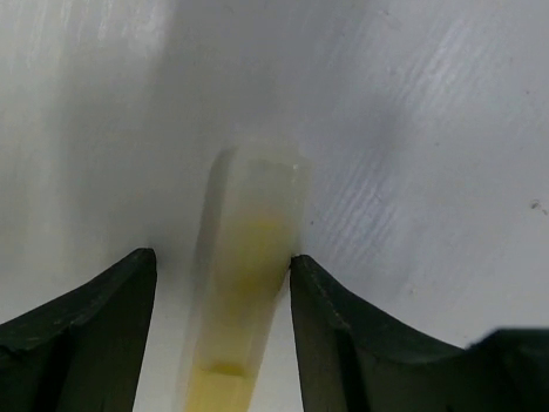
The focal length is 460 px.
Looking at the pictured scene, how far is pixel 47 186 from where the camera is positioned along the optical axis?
13.3cm

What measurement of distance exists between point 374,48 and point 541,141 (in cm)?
5.9

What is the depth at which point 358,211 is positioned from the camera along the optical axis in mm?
145

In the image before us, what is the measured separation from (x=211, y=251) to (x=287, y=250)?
0.080 feet

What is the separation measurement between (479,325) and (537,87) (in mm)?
83

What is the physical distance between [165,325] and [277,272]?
0.142ft

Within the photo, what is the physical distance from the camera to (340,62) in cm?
12.6

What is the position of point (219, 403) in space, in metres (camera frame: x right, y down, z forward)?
(-0.020, 0.073, 0.168)

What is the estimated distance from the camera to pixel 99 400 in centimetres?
9.3

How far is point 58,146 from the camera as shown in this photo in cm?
12.8

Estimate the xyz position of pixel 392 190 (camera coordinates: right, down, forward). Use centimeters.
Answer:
(3.6, -0.5, 14.3)

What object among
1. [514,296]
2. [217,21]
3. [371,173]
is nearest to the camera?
[217,21]

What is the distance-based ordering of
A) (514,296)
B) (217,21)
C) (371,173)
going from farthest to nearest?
(514,296)
(371,173)
(217,21)

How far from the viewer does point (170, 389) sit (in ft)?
0.55

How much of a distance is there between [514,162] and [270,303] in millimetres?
87

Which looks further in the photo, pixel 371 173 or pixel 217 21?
pixel 371 173

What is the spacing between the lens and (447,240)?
0.499 ft

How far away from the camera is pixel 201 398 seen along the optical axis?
0.549 feet

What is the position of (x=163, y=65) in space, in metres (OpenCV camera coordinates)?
(-0.030, -0.038, 0.122)

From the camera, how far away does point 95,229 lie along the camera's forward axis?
0.14m

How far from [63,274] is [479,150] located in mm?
134

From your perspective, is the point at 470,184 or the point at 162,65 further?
the point at 470,184
